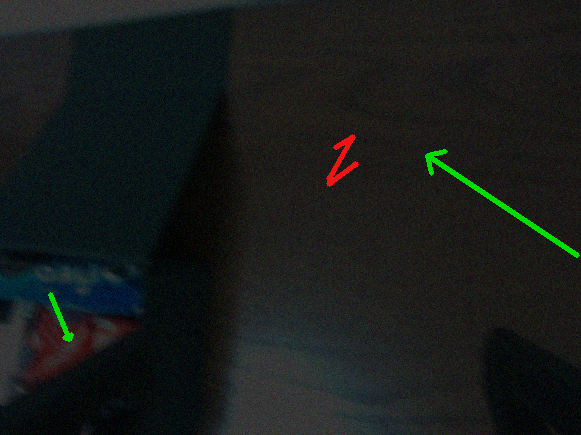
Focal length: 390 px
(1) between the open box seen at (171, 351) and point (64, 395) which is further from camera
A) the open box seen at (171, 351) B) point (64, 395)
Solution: A
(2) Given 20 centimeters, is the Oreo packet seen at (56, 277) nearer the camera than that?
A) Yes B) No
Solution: B
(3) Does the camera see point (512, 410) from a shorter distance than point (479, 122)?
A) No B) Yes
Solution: B
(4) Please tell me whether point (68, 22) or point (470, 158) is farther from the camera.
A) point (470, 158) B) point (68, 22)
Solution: B
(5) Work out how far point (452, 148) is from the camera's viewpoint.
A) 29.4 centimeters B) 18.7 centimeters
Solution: A
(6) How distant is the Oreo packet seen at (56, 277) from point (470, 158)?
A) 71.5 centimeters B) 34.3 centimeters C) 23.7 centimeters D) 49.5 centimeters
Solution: B
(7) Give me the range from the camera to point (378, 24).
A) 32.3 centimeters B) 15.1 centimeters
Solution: A
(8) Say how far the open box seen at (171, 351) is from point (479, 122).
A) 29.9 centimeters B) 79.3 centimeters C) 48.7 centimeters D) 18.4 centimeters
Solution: A
